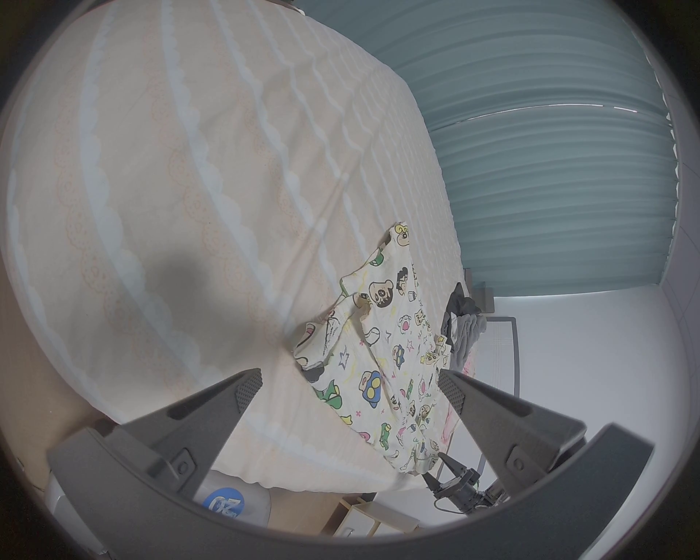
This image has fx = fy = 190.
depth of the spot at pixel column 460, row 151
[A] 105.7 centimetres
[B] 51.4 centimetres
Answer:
A
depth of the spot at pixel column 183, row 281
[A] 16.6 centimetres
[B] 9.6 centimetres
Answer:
B
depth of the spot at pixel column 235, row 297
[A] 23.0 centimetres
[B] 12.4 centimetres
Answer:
B
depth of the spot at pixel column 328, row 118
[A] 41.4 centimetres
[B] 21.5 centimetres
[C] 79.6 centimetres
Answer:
B
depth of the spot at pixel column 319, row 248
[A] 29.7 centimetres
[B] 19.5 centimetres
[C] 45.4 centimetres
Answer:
B
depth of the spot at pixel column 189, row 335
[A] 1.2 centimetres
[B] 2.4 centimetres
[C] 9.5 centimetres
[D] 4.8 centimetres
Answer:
C
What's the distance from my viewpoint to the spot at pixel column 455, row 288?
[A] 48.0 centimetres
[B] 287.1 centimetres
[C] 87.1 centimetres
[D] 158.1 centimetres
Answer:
C
